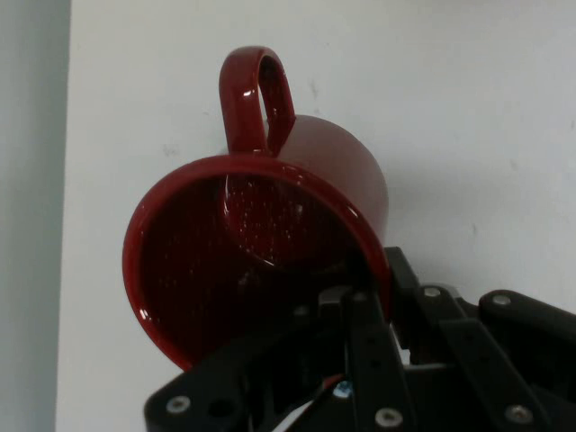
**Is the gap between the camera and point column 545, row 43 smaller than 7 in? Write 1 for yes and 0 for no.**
0

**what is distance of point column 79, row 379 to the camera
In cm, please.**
36.3

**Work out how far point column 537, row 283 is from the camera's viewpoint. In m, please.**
0.258

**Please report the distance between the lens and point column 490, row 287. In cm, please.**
26.6

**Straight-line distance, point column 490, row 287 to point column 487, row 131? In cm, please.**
7.6

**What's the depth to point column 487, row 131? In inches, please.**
10.5

